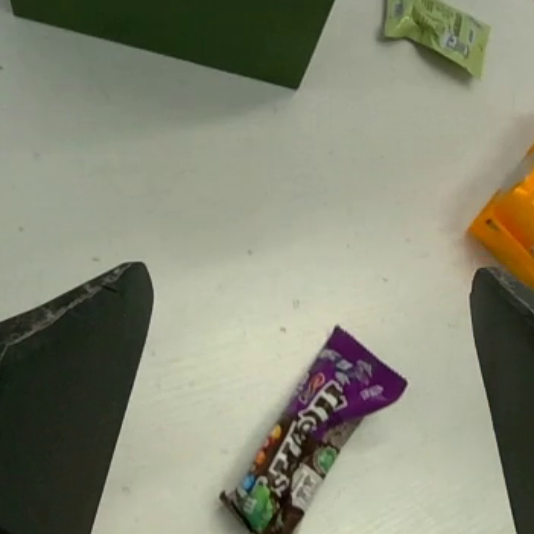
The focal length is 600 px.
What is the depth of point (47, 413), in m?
0.10
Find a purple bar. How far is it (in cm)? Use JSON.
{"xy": [318, 437], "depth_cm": 34.3}
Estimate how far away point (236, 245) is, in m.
0.39
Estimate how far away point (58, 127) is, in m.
0.39
